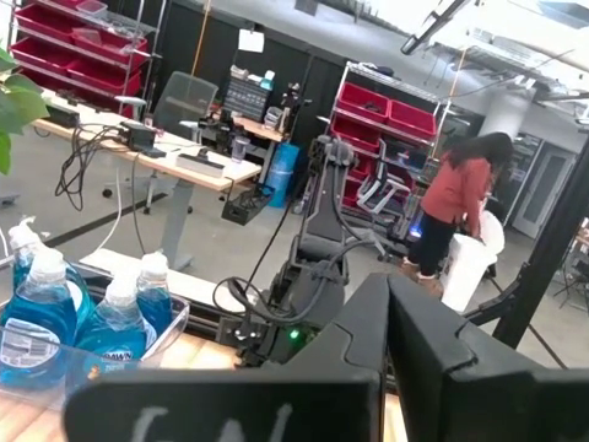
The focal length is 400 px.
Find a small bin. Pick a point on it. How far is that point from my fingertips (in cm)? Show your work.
Where the fingertips would meet: pixel (389, 294), depth ≈ 11.0 cm
Small bin: pixel (362, 102), depth ≈ 427.8 cm
Ahead = object depth - fingertip depth = 427.8 - 11.0 = 416.8 cm
Right of the fingertips ≈ 9.3 cm
Down from the fingertips ≈ -133.4 cm
Straight-line distance = √(ahead² + right² + down²) = √(416.8² + 9.3² + (-133.4)²) = 437.7 cm
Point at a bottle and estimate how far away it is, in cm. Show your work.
Location: (39, 314)
Edge pixels: (25, 386), (53, 249)
Size in the image = √((53 - 25)² + (386 - 249)²) = 140 px
Real size ≈ 16.4 cm
Depth = focal length × real size / size in the image = 400 × 16.4 / 140 = 46.9 cm
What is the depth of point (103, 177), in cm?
345.1
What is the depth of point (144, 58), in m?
4.036
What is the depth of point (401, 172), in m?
4.158
